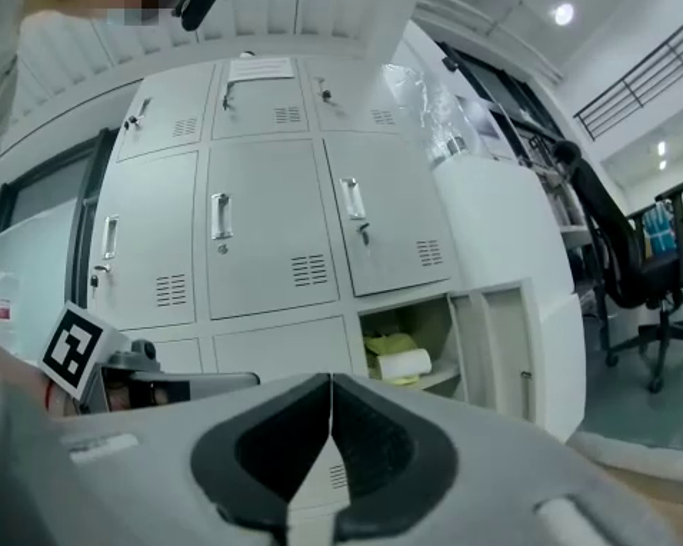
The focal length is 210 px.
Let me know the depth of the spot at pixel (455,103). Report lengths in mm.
811mm
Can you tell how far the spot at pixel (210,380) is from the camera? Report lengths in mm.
143mm
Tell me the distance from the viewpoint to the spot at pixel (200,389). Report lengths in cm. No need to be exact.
14cm
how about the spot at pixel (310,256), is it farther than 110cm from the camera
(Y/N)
N
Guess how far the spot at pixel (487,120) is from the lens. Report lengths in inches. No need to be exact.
60in
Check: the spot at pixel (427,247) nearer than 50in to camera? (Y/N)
Y
